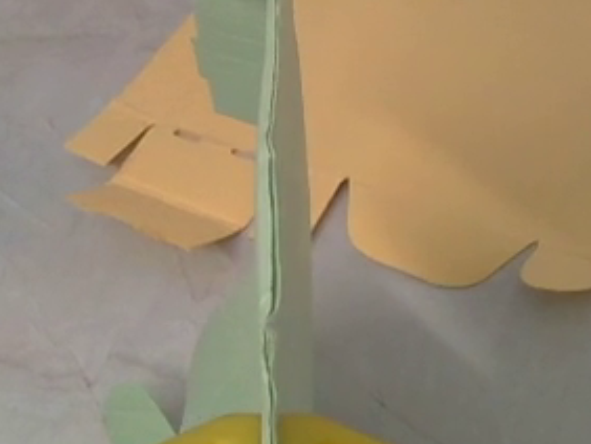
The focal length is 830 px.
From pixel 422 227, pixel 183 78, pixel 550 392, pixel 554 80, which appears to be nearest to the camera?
pixel 550 392

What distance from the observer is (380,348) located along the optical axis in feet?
1.24

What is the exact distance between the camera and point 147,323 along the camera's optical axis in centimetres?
42.2

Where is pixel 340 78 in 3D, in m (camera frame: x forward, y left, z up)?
(0.479, -0.026, 0.084)

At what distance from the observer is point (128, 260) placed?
1.473ft

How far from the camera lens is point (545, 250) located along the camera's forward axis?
0.38 m

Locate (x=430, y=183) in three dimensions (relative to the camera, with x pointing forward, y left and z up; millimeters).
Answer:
(419, -68, 20)

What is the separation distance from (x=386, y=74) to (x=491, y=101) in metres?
0.06

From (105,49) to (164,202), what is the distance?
158 millimetres

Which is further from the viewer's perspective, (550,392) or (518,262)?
(518,262)

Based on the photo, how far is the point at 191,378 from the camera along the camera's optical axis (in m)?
0.39

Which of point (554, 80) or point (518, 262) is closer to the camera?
point (518, 262)

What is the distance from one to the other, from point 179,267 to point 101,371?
0.07 m

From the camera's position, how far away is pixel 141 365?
0.41 meters

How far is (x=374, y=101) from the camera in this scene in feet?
1.51

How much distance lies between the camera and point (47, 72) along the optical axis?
0.57 metres

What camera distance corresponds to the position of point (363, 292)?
39.6cm

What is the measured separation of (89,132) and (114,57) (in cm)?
6.9

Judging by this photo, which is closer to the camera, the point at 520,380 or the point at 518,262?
the point at 520,380

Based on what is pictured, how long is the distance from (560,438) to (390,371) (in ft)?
0.24

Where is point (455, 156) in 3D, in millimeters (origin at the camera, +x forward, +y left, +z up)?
(424, -82, 34)

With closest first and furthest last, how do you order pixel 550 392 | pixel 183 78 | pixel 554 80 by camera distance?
1. pixel 550 392
2. pixel 554 80
3. pixel 183 78

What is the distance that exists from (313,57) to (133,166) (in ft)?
0.42
